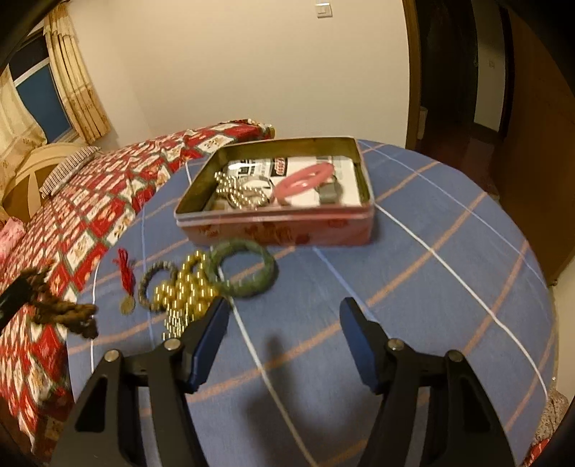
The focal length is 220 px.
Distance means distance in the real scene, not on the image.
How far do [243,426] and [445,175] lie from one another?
1.197 feet

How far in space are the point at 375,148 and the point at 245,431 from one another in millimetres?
388

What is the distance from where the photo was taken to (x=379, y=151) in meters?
0.297

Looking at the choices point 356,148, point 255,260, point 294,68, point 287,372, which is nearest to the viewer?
point 287,372

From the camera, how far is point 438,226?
191mm

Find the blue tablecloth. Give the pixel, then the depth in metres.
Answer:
[413,287], 0.160 metres

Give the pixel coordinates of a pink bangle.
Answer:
(304, 181)

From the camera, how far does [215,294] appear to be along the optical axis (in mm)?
178

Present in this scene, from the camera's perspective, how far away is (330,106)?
1132 mm

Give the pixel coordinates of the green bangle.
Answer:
(244,269)

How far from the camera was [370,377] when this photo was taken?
0.063 m

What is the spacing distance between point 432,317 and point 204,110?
189.5cm

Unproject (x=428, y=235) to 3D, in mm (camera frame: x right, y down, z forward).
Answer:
(151, -10, 189)

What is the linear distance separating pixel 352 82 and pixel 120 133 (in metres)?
2.184

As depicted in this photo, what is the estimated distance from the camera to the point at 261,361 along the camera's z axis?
0.148 m

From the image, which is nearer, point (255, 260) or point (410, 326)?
point (410, 326)

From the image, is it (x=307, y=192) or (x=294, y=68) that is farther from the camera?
(x=294, y=68)

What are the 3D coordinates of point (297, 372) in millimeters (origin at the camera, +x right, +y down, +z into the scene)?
(12, 91, 138)

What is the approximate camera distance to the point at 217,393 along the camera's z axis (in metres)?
0.135

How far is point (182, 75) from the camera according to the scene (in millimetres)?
1243
